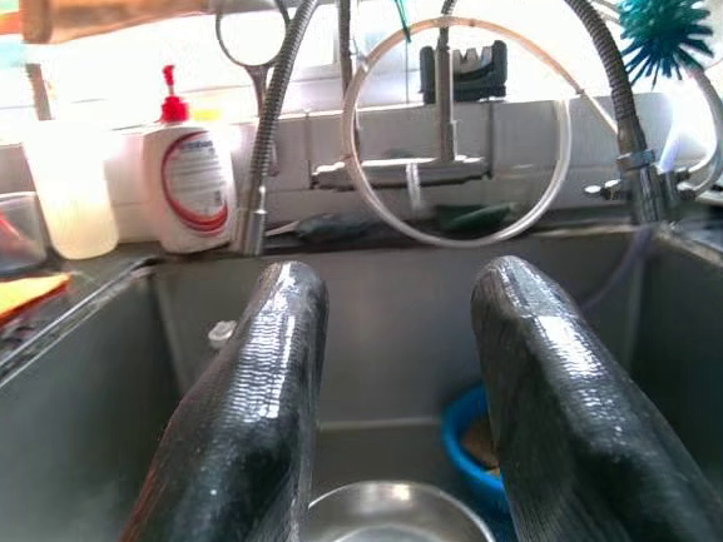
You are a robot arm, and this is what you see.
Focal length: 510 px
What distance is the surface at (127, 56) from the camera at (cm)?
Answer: ~58.9 cm.
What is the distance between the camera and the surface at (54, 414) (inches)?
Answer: ~13.9 in.
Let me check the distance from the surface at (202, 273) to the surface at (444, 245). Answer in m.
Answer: ~0.251 m.
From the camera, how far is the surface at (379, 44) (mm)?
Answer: ~470 mm.
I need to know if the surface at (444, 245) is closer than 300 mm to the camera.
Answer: No.
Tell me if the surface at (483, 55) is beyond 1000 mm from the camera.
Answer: No.
